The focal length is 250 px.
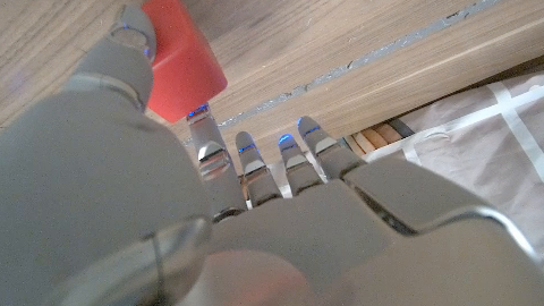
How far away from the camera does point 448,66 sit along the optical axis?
1.225 ft

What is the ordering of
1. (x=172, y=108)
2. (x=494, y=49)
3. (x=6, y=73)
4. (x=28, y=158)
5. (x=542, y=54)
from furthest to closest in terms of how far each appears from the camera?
(x=542, y=54), (x=494, y=49), (x=6, y=73), (x=172, y=108), (x=28, y=158)

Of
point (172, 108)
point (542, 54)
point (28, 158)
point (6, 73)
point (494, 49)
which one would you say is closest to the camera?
point (28, 158)

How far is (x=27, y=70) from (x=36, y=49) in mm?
30

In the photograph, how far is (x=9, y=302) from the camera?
1.22 inches

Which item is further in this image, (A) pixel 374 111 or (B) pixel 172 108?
(A) pixel 374 111

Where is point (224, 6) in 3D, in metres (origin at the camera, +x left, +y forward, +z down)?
(0.037, 0.194, -0.106)

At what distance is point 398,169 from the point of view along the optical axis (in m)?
0.080

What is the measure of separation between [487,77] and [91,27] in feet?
1.885

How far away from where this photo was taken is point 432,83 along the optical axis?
1.362 ft

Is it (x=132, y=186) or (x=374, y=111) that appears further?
(x=374, y=111)

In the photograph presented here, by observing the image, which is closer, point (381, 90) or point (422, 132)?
point (381, 90)

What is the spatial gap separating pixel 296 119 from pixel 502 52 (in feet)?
1.018

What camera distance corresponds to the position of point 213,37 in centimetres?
22.0

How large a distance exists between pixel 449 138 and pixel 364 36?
0.303m

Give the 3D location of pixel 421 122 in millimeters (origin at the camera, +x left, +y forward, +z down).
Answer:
(-279, 485, -53)

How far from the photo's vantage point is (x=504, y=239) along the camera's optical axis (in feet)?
0.180

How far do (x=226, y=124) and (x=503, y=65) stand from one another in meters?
0.450

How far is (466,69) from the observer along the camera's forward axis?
398 millimetres

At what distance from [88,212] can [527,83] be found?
586mm

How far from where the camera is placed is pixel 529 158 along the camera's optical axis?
1.350 ft

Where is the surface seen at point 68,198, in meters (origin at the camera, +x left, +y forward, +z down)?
(0.031, 0.037, 0.006)

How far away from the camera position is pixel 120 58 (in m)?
0.081
